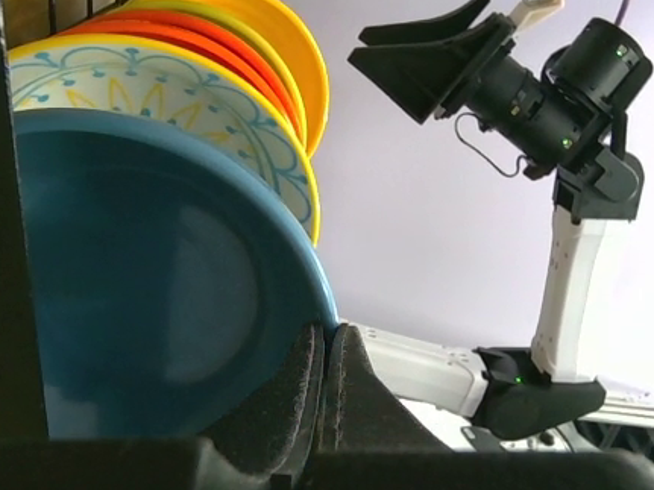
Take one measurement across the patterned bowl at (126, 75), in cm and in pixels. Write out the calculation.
True size ≈ 8.8 cm
Edge pixels: (24, 45), (312, 173)
Size in pixels = √((312 − 24)² + (173 − 45)²) = 315 px
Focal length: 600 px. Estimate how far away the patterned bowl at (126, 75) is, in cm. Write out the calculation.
Depth = focal length × true size / size in pixels = 600 × 8.8 / 315 = 16.8 cm
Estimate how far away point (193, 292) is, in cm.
16.6
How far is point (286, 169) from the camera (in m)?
0.194
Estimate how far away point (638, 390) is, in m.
1.022
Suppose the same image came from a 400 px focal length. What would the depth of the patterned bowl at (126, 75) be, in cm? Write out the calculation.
Depth = focal length × true size / size in pixels = 400 × 8.8 / 315 = 11.2 cm
